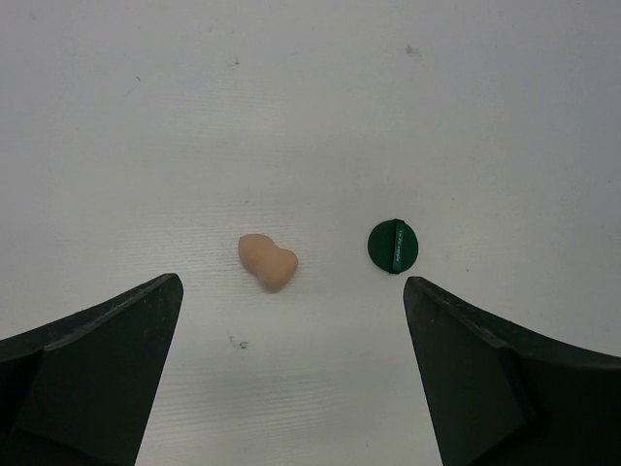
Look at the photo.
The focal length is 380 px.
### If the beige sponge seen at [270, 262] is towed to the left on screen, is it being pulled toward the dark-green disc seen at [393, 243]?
no

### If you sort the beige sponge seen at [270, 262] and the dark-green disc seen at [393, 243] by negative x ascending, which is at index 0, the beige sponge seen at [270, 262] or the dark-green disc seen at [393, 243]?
the dark-green disc

